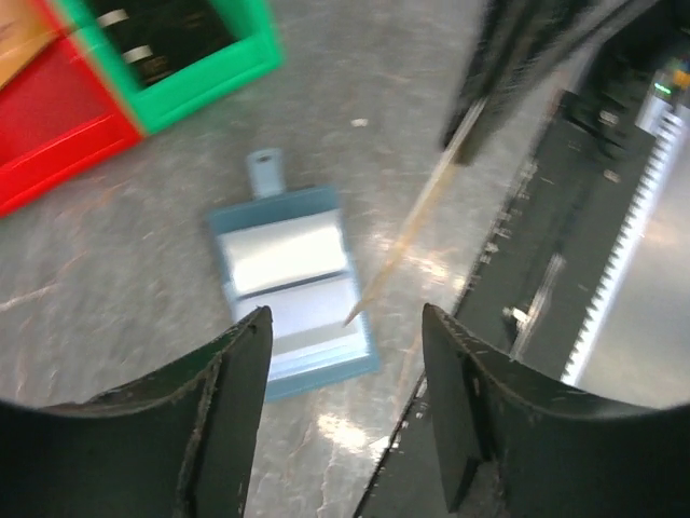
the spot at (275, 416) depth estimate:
34 cm
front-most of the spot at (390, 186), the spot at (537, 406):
The spot at (537, 406)
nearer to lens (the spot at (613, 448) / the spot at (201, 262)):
The spot at (613, 448)
